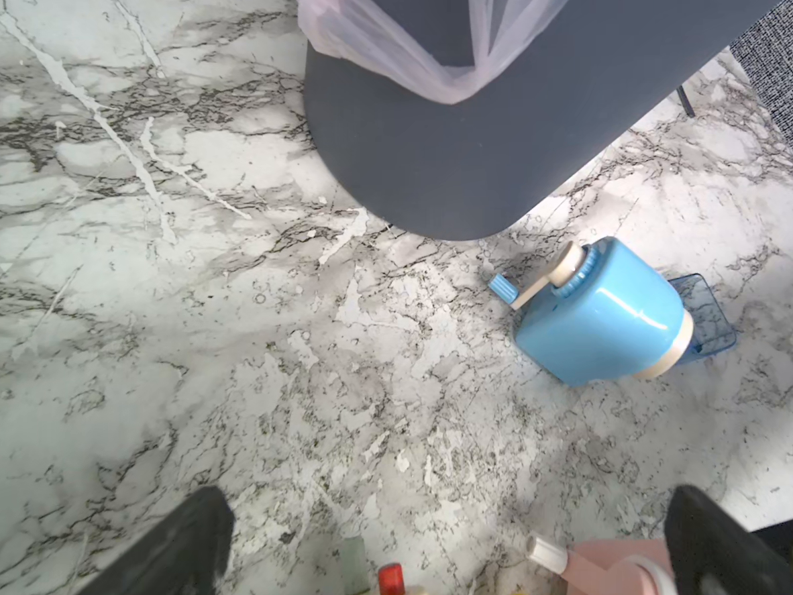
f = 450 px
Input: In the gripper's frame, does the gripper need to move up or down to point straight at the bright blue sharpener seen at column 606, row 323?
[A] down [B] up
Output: A
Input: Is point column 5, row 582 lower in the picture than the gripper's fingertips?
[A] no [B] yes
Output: B
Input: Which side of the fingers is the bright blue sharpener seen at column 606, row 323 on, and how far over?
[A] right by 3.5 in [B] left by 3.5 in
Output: A
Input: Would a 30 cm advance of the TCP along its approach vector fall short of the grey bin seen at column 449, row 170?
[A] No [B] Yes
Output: A
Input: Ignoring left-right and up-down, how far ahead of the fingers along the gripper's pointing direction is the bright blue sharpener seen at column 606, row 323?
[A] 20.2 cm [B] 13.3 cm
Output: B
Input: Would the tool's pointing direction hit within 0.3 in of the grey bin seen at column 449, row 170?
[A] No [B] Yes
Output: A
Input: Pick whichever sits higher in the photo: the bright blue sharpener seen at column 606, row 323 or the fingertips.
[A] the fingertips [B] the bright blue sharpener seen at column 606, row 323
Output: B
